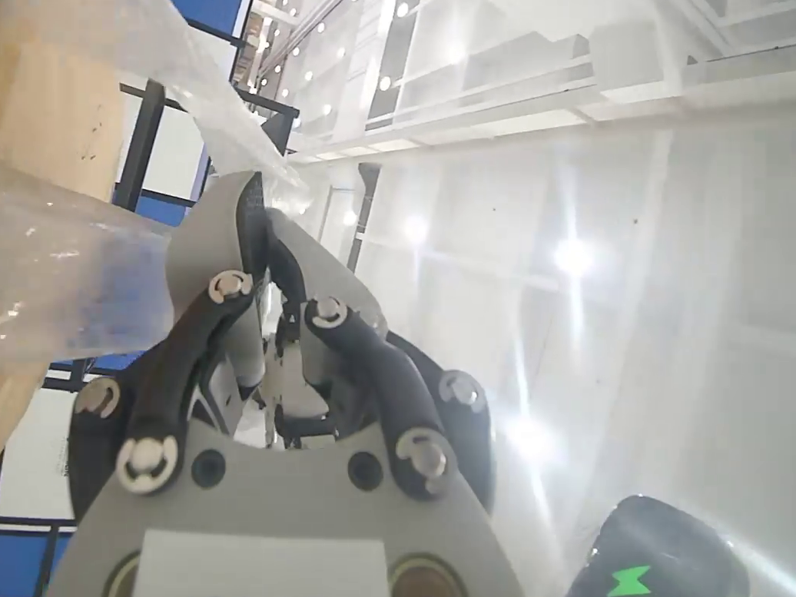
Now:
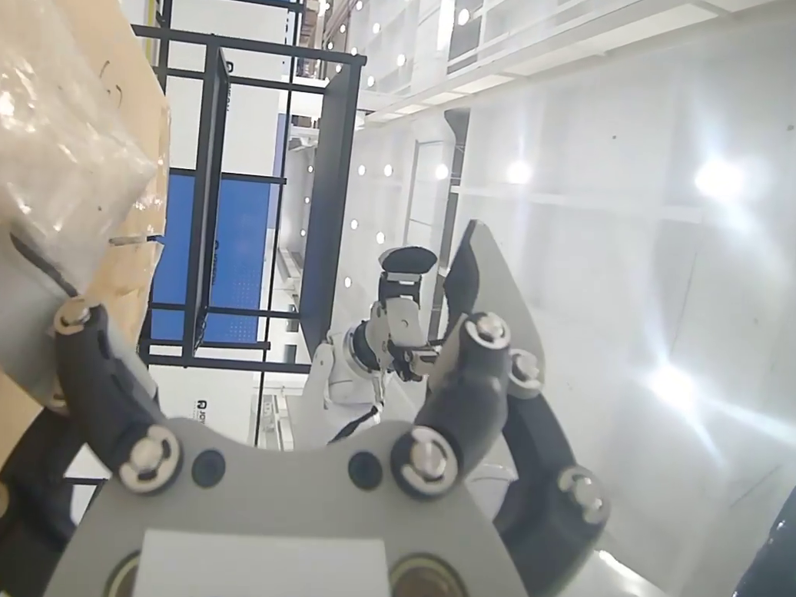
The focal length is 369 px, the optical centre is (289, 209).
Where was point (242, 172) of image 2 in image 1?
[161, 191]
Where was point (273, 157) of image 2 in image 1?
[193, 181]
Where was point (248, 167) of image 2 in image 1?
[169, 188]
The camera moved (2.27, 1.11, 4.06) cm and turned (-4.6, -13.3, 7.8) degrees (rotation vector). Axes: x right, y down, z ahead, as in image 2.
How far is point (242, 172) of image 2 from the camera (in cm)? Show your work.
Match in image 1: (161, 191)
Lens distortion: small
With the camera's turn undone = (161, 191) rotated by (4.6, 13.3, -7.8) degrees = (248, 174)
Shift in x = 248 - 242 = 6 px, too small to triangulate
Depth by eye ≈ 316.4 cm
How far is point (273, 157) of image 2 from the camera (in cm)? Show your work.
Match in image 1: (193, 181)
Lens distortion: small
With the camera's turn undone = (193, 181) rotated by (4.6, 13.3, -7.8) degrees = (275, 160)
Shift in y = 160 - 157 = 3 px, too small to triangulate
Depth by eye ≈ 320.7 cm
